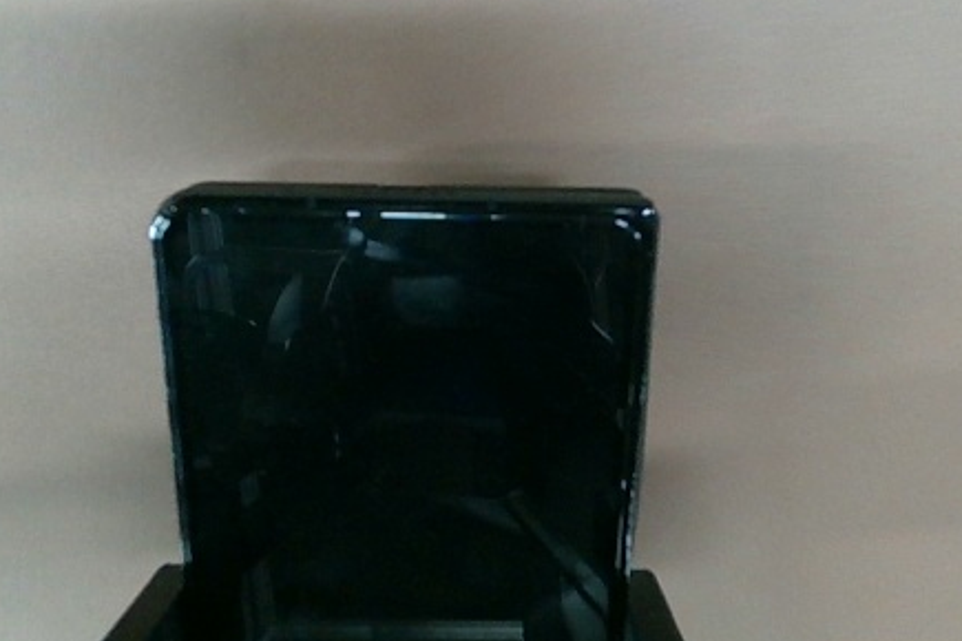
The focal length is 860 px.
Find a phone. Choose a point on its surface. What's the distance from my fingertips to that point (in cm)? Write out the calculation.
Where the fingertips would meet: pixel (406, 600), depth ≈ 16.4 cm
Phone: pixel (405, 368), depth ≈ 12.3 cm
Ahead = object depth - fingertip depth = 12.3 - 16.4 = -4.1 cm
Right of the fingertips ≈ 0.3 cm
Down from the fingertips ≈ -4.9 cm
Distance = sqrt(ahead^2 + right^2 + down^2) = sqrt((-4.1)^2 + 0.3^2 + (-4.9)^2) = 6.4 cm
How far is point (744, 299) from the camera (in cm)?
16.6
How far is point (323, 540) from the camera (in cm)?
13.1
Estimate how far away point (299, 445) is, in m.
0.127
